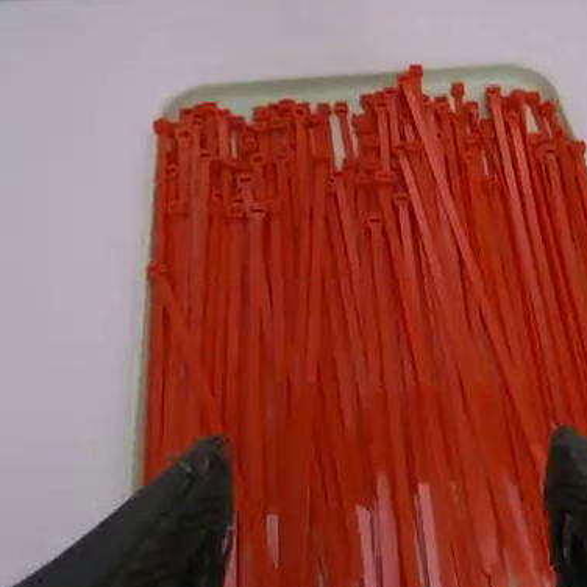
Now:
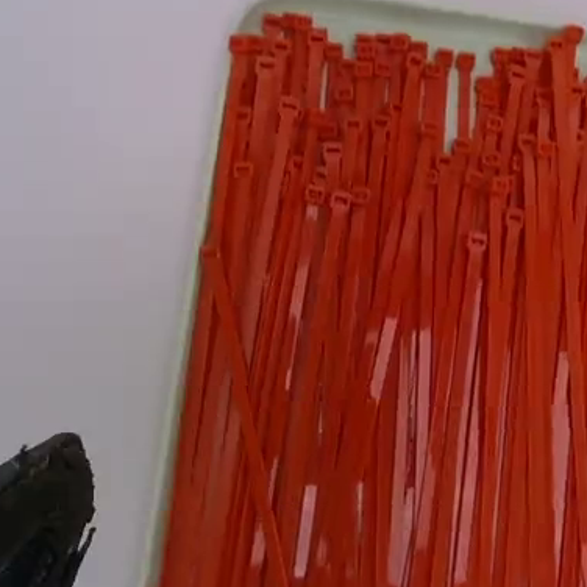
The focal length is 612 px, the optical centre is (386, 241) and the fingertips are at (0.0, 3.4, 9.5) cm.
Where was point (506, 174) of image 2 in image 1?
[387, 171]
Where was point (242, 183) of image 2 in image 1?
[176, 215]
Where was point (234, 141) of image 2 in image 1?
[166, 189]
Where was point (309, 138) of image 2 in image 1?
[226, 177]
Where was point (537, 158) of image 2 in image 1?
[410, 155]
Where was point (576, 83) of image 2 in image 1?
[427, 101]
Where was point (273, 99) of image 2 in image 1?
[193, 155]
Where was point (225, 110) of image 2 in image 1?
[156, 172]
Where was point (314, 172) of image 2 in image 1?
[233, 199]
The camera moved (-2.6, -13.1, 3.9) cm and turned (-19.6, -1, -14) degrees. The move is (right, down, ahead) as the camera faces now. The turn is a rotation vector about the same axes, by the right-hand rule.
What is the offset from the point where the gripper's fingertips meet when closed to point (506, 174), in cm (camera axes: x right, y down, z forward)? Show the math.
Match in image 1: (387, 171)
Lens distortion: small
With the camera's turn undone = (387, 171) rotated by (19.6, 1, 14) degrees = (445, -53)
Disparity in y = -53 - 174 = -227 px
Pixels from centre = -53 - 241 = -294 px
Depth = (focal length * move down - pixels from centre * move ahead) / disparity = (612 * (-13.1) - (-294) * 3.9) / (-227) = (-8017.2 - (-1146.6)) / (-227) = -6870.6 / (-227) = 30.3 cm
Right of the camera = (x - centre x) * depth / focal length = (506 - 386) * 30.3 / 612 = 5.9 cm
Down from the camera = (y - centre y) * depth / focal length = (174 - 241) * 30.3 / 612 = -3.3 cm
Offset = (right, down, depth) - fingertips = (5.9, -3.3, 30.3) - (0.0, 3.4, 9.5) = (5.9, -6.7, 20.8) cm
Between the fingers? no
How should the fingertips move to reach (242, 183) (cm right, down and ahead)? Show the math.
Match in image 1: (176, 215)
Lens distortion: small
With the camera's turn undone = (176, 215) rotated by (19.6, 1, 14) degrees = (210, -59)
Disparity in y = -59 - 183 = -242 px
Pixels from centre = -59 - 241 = -300 px
Depth = (focal length * move down - pixels from centre * move ahead) / disparity = (612 * (-13.1) - (-300) * 3.9) / (-242) = (-8017.2 - (-1170)) / (-242) = -6847.2 / (-242) = 28.3 cm
Right of the camera = (x - centre x) * depth / focal length = (242 - 386) * 28.3 / 612 = -6.7 cm
Down from the camera = (y - centre y) * depth / focal length = (183 - 241) * 28.3 / 612 = -2.7 cm
Offset = (right, down, depth) - fingertips = (-6.7, -2.7, 28.3) - (0.0, 3.4, 9.5) = (-6.7, -6.1, 18.8) cm
Between the fingers? no
